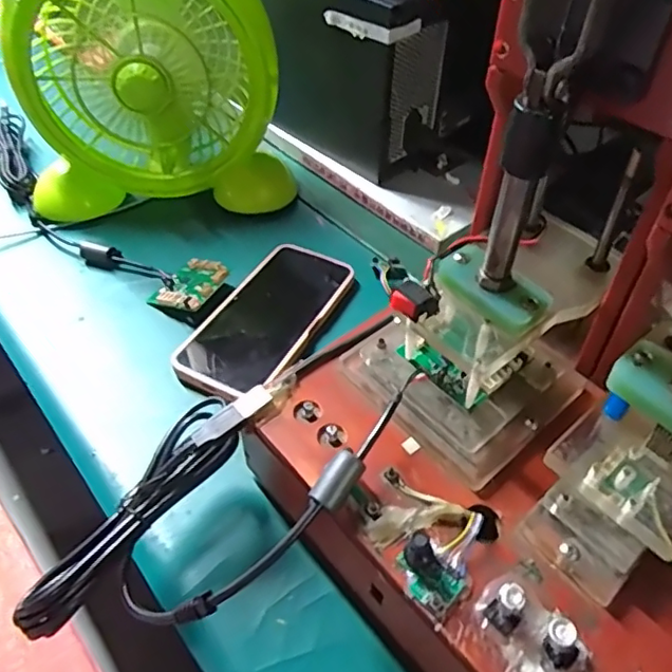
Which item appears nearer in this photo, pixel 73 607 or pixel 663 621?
pixel 663 621

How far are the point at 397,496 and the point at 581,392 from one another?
0.423ft

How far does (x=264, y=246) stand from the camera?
608 mm

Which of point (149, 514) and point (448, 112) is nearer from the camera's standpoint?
point (149, 514)

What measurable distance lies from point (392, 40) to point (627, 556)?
0.432m

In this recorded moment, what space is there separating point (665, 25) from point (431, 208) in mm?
378

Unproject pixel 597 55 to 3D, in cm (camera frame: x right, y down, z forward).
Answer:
(10.7, -11.4, 23.4)

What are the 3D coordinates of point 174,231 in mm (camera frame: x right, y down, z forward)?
(-164, -108, 616)

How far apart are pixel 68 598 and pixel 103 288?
0.943ft

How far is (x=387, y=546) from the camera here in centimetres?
30.3

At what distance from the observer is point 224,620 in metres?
0.352

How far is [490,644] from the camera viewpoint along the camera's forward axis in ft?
0.903

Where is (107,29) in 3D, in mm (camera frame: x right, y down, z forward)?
(-234, -316, 604)

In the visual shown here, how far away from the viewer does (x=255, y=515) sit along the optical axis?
405 mm

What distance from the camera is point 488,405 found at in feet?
1.088

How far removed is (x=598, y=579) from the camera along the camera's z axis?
0.285 metres

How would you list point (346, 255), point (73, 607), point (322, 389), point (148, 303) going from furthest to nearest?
point (346, 255)
point (148, 303)
point (322, 389)
point (73, 607)

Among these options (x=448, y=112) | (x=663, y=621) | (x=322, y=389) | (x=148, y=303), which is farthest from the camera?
(x=448, y=112)

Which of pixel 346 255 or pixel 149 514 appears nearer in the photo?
pixel 149 514

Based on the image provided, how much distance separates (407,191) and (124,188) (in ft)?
0.965

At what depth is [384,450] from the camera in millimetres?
338

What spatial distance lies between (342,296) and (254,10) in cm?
26.1

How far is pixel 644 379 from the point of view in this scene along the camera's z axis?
0.269 meters
